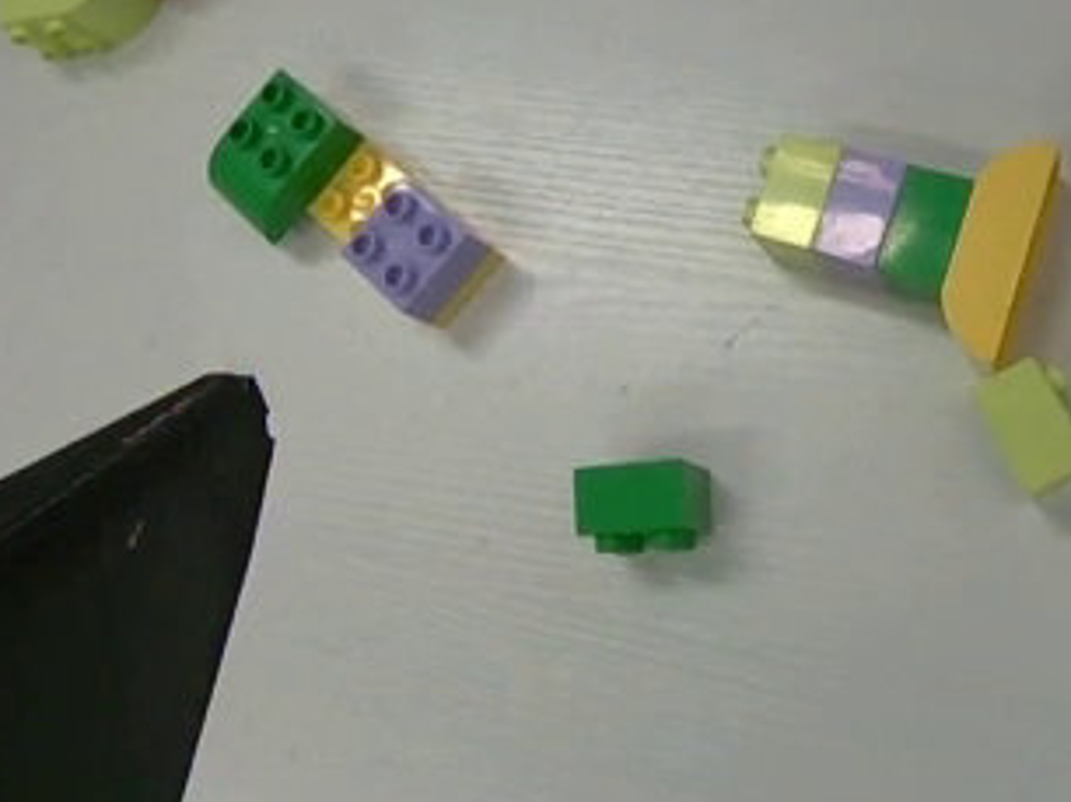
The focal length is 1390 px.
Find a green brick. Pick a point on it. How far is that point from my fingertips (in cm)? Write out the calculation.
Where the fingertips would meet: pixel (670, 405), depth ~ 14.9 cm
Green brick: pixel (281, 148), depth ~ 44.3 cm
Forward = object depth - fingertip depth = 44.3 - 14.9 = 29.4 cm
Right of the fingertips ~ -12.5 cm
Down from the fingertips ~ -4.1 cm
Distance = sqrt(forward**2 + right**2 + down**2) = sqrt(29.4**2 + (-12.5)**2 + (-4.1)**2) = 32.2 cm
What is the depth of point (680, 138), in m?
0.44
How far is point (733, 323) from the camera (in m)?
0.42
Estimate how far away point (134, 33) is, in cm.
51.1
